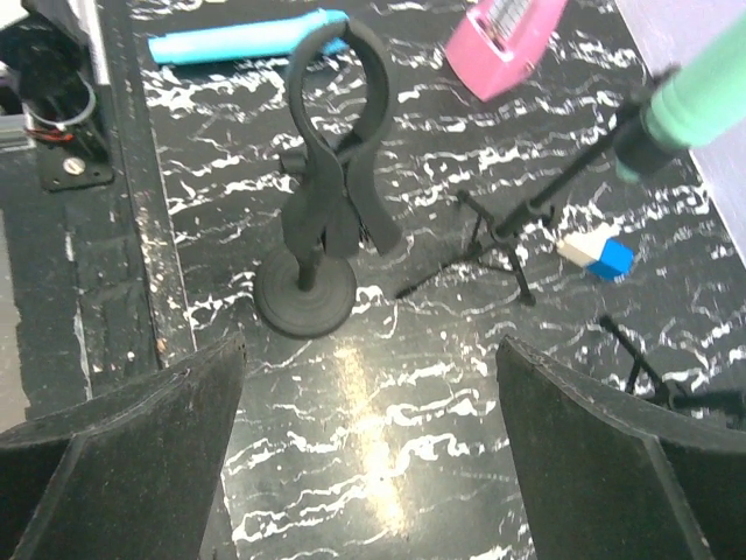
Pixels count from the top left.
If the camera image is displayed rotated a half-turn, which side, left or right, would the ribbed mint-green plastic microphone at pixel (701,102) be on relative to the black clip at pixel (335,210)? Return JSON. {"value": "left"}
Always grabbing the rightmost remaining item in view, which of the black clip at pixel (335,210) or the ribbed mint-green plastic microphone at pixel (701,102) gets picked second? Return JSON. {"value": "the black clip"}
